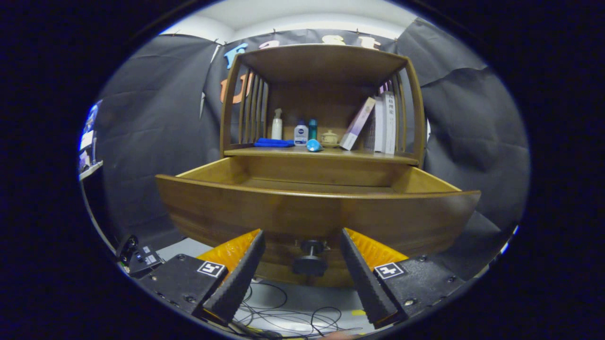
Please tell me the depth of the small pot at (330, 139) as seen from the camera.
The small pot at (330, 139) lies at roughly 58.5 cm from the camera.
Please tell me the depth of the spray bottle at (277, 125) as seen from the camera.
The spray bottle at (277, 125) lies at roughly 63.0 cm from the camera.
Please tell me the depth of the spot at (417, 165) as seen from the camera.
The spot at (417, 165) lies at roughly 31.7 cm from the camera.
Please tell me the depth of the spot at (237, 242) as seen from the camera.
The spot at (237, 242) lies at roughly 10.7 cm from the camera.
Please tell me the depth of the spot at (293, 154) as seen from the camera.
The spot at (293, 154) lies at roughly 35.0 cm from the camera.
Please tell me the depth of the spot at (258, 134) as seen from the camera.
The spot at (258, 134) lies at roughly 60.0 cm from the camera.
